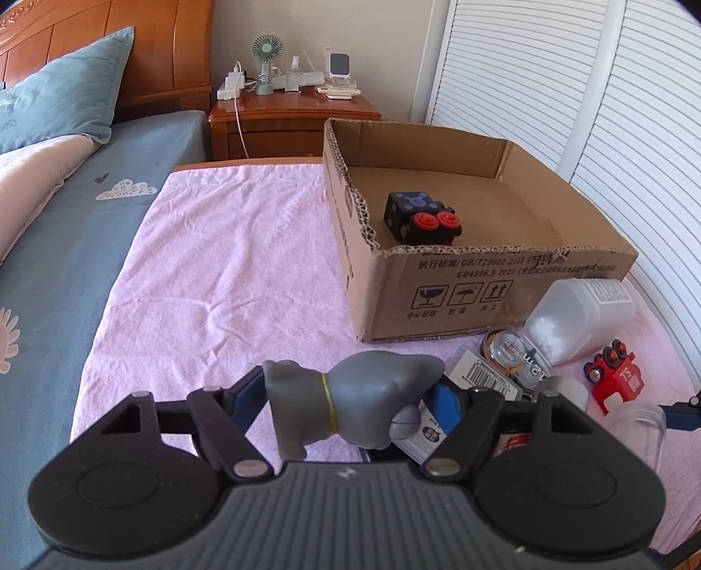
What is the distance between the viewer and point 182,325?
0.205 metres

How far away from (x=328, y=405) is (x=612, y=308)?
8.16 inches

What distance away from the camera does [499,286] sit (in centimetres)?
18.9

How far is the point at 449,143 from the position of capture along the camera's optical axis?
364 millimetres

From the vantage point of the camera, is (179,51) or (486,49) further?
(486,49)

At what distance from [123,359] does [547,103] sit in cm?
92.3

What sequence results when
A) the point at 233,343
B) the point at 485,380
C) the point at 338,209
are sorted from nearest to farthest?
the point at 485,380 → the point at 233,343 → the point at 338,209

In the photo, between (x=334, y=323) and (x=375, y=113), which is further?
(x=375, y=113)

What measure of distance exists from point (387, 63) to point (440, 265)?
124.7 centimetres

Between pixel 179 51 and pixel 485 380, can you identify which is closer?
pixel 485 380

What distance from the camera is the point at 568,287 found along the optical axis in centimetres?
18.2

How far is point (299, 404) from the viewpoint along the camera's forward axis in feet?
0.381

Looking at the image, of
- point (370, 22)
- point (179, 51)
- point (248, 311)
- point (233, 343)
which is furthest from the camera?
point (370, 22)

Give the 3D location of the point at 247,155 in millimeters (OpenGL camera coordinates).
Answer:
(-261, 367, -780)

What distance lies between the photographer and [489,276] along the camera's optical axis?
18.0cm

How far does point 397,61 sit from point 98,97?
3.482 ft

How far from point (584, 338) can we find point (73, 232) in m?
0.652

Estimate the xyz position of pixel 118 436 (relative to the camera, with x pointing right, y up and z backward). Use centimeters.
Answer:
(-5.5, -3.4, -5.8)

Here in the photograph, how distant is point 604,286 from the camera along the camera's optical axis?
0.187 meters

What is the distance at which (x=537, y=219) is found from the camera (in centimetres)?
33.1

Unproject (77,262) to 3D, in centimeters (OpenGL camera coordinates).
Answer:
(-38.0, 4.6, -34.4)

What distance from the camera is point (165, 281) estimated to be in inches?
9.05

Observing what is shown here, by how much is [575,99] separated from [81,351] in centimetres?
97.6
